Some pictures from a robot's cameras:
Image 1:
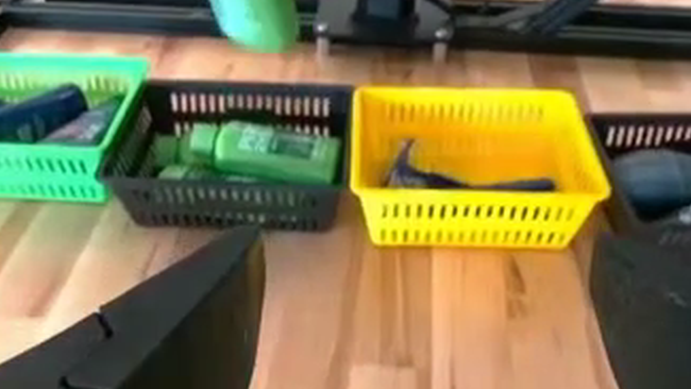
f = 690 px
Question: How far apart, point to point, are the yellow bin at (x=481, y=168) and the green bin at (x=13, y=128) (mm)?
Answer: 328 millimetres

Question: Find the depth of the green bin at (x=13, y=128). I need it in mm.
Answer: 470 millimetres

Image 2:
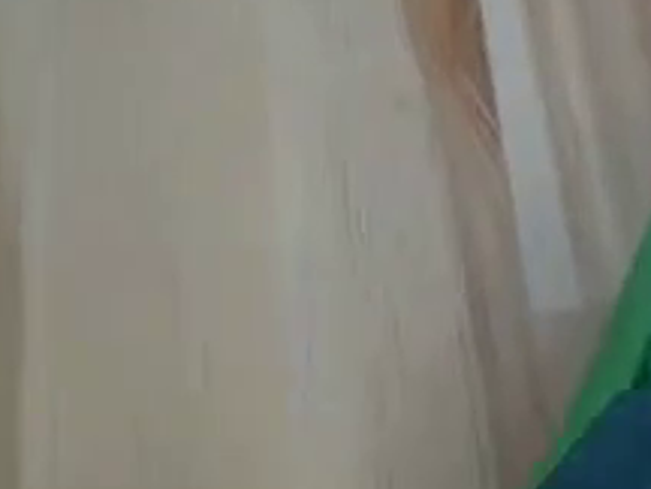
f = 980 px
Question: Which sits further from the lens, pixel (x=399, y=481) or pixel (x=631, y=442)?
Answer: pixel (x=399, y=481)

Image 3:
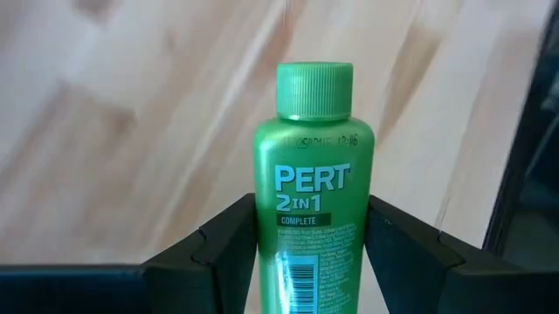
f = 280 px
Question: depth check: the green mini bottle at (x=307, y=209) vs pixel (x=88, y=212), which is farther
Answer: pixel (x=88, y=212)

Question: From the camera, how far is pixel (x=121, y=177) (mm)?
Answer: 156 millimetres

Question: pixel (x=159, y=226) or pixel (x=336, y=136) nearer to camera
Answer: pixel (x=336, y=136)

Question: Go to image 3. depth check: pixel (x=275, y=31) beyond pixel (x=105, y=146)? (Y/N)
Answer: Y

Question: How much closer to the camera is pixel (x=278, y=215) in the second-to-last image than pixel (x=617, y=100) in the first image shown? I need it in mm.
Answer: 387 millimetres

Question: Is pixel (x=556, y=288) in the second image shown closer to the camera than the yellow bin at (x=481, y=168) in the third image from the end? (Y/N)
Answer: Y

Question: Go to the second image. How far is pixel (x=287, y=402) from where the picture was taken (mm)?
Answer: 173 millimetres

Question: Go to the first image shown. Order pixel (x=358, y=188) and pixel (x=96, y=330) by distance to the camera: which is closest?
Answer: pixel (x=96, y=330)

